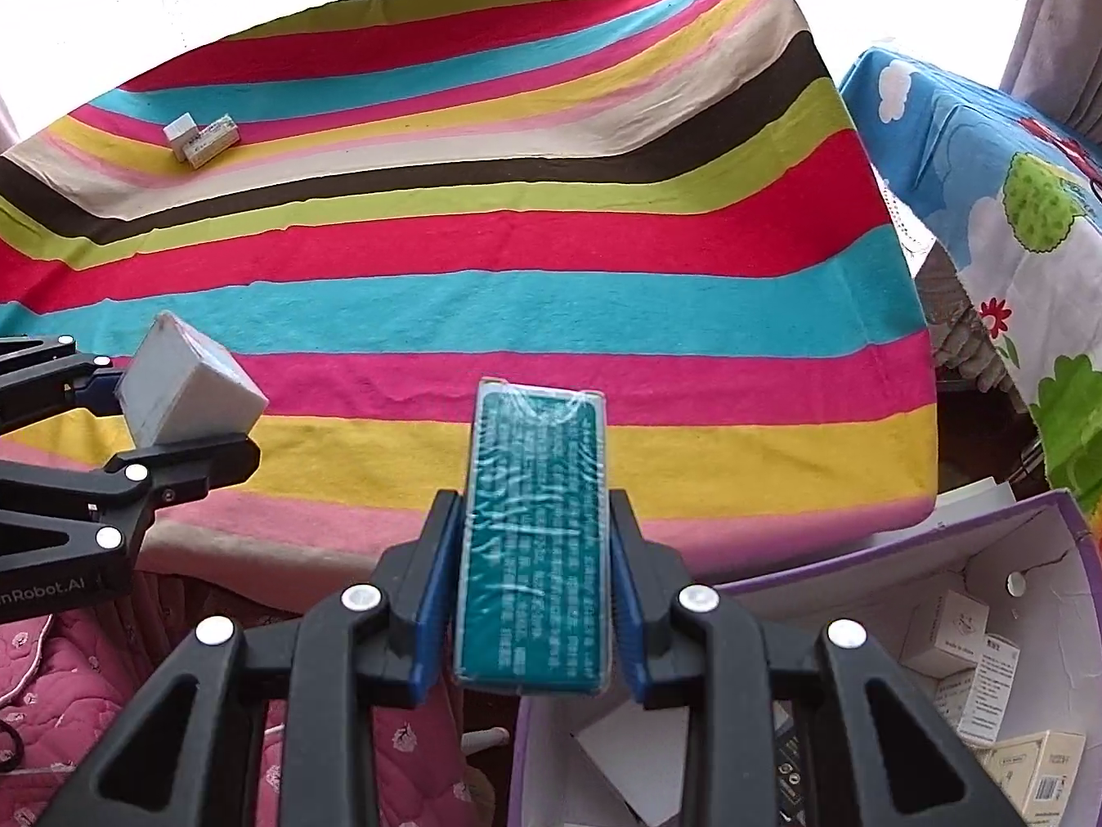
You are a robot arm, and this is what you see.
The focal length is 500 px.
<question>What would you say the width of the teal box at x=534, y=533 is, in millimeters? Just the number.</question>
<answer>29</answer>
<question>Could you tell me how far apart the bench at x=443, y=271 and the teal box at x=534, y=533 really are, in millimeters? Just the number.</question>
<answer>227</answer>
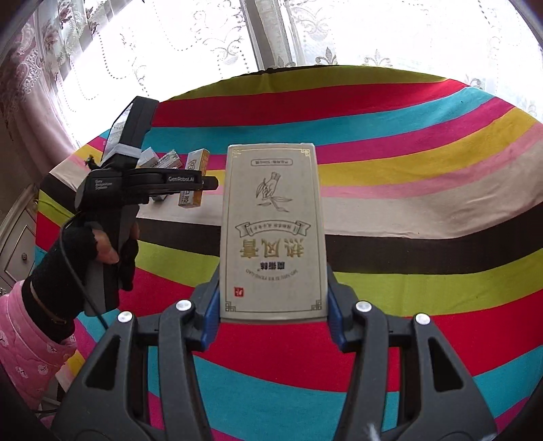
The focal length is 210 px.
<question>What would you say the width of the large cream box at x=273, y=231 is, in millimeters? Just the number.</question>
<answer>51</answer>
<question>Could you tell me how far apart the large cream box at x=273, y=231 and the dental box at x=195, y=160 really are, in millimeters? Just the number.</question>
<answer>207</answer>
